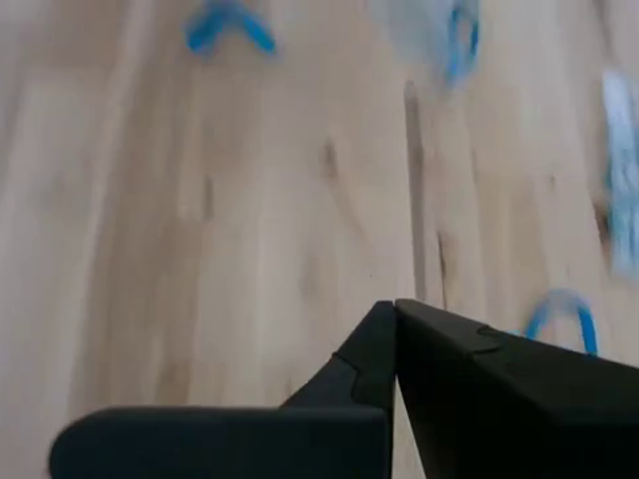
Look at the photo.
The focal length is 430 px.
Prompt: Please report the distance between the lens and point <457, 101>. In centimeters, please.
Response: About 28.8 centimeters from the camera.

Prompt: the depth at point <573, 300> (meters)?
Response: Roughly 0.255 meters.

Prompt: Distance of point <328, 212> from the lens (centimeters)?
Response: It's 25.1 centimeters away.

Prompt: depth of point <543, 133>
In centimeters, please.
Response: About 29.1 centimeters from the camera.

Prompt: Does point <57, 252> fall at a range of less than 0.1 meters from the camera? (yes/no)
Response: No

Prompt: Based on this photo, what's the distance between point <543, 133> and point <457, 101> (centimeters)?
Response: Estimated: 6.6 centimeters.

